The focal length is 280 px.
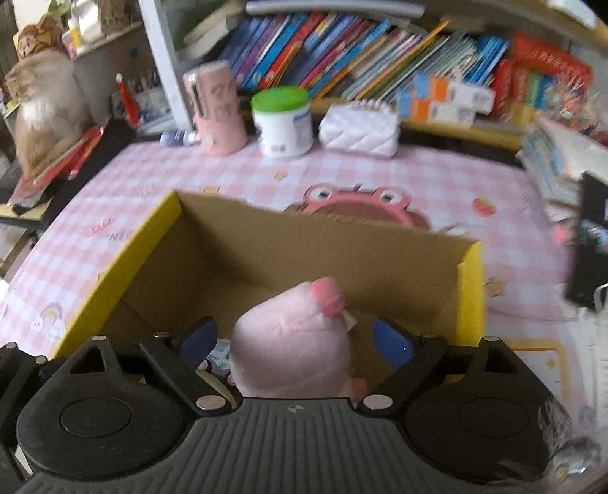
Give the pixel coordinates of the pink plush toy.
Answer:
(290, 342)

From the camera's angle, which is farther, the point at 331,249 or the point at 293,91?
the point at 293,91

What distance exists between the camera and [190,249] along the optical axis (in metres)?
0.262

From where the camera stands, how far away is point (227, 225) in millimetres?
229

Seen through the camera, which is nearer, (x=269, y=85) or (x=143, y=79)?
(x=269, y=85)

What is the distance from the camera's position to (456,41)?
13.50 inches

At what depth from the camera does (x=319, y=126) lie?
46.6 cm

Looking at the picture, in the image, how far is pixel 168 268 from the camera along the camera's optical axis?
0.238m

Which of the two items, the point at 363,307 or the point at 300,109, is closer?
the point at 363,307

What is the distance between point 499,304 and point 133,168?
0.680 m

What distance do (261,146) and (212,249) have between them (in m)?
0.256

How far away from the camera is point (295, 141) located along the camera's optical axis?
1.397 ft

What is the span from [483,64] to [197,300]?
608 mm

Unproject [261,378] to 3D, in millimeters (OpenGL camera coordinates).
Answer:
(-14, -56, -117)

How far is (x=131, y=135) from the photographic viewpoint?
64.2 cm

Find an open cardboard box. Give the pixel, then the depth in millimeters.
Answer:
[125, 262], 189 millimeters

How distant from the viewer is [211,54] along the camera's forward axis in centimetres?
48.4

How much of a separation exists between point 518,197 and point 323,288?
16.29 inches

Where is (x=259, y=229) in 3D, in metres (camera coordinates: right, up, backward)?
(-0.026, 0.018, -0.218)

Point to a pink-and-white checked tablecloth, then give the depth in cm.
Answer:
[436, 182], 38.0 cm
